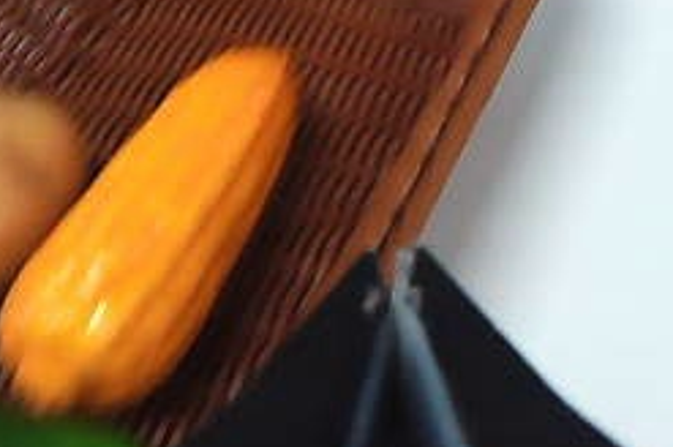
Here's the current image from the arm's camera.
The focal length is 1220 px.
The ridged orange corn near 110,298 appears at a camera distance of 12.3 inches.
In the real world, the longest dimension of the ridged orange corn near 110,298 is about 4.9 inches.
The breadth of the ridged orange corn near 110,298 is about 1.7 inches.
